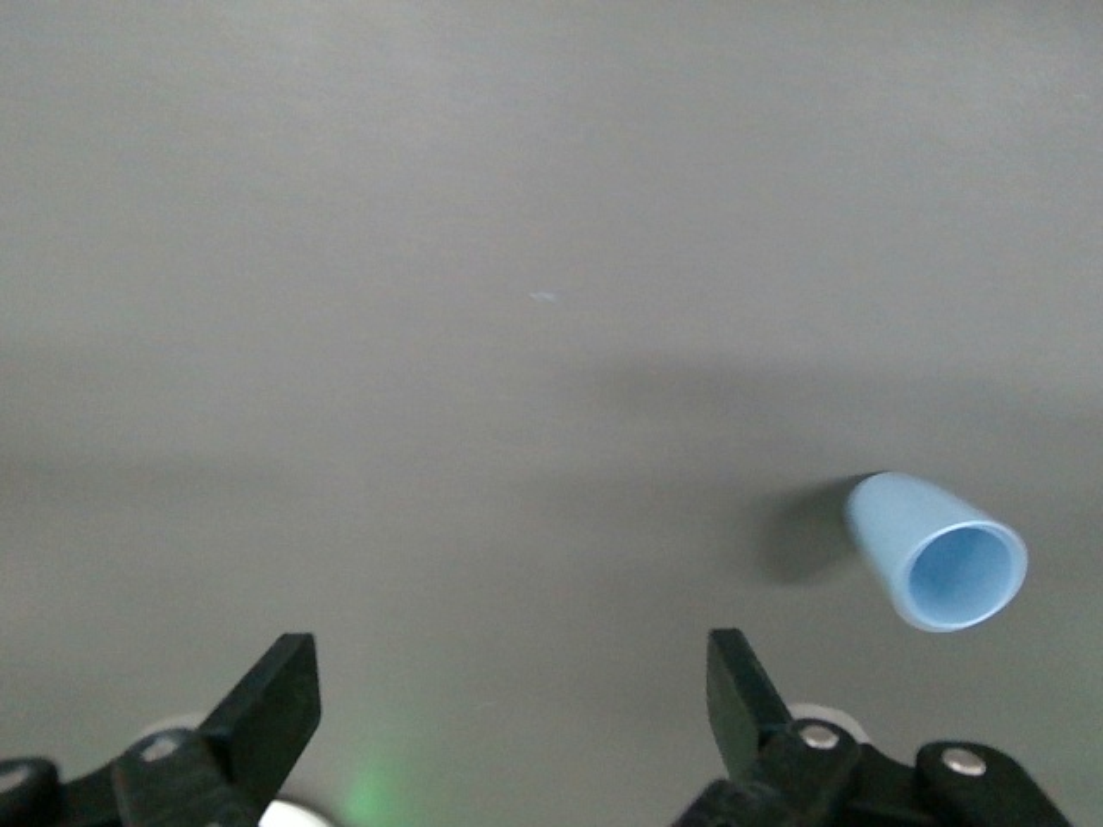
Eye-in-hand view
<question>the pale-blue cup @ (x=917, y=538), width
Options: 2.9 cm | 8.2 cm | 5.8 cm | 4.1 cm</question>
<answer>8.2 cm</answer>
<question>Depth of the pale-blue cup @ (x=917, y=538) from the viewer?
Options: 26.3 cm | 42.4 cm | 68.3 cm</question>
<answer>42.4 cm</answer>
